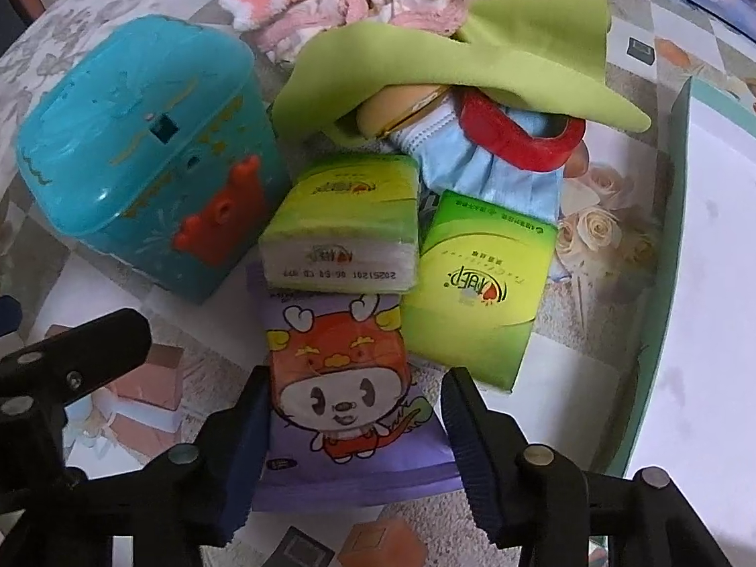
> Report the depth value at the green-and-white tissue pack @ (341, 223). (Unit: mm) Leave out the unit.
118
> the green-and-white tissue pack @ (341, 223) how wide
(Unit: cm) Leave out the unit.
4.5
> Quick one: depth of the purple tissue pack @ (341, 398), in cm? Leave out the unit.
10.9
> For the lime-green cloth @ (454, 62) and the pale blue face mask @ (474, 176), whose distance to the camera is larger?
pale blue face mask
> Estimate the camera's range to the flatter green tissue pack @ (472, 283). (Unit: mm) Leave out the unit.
134
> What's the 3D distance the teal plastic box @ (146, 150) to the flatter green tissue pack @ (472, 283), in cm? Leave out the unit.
10.8
